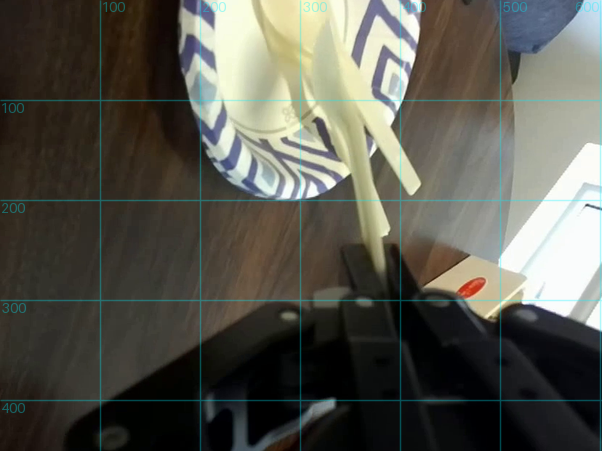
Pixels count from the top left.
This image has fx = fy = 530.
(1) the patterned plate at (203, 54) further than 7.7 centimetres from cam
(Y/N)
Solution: Y.
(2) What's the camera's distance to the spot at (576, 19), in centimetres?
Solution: Looks like 152.7 centimetres.
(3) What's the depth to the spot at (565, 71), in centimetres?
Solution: 163.5 centimetres from the camera.
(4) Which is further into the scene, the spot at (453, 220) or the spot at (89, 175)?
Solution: The spot at (453, 220), it's more distant.
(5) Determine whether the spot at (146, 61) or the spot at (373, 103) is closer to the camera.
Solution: The closer one is the spot at (146, 61).
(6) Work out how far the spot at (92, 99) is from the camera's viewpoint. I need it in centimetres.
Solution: I'd say 20.4 centimetres.
